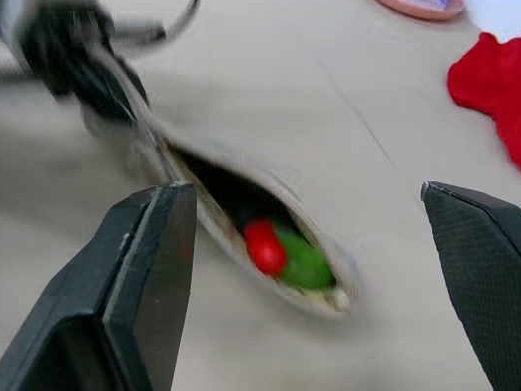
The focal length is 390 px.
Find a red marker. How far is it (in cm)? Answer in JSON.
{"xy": [264, 247], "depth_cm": 23.8}
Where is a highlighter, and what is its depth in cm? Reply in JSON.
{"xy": [303, 265], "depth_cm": 23.6}
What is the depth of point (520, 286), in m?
0.065
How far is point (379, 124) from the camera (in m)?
0.444
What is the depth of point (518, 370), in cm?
6.6
